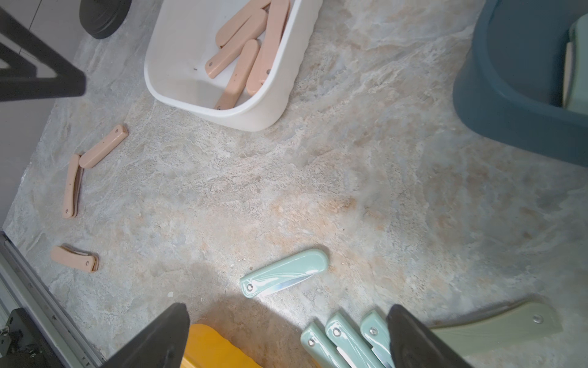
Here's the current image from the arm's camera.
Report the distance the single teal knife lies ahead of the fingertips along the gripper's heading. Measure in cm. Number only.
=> 9.4
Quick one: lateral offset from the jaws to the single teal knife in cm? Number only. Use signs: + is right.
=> -0.5
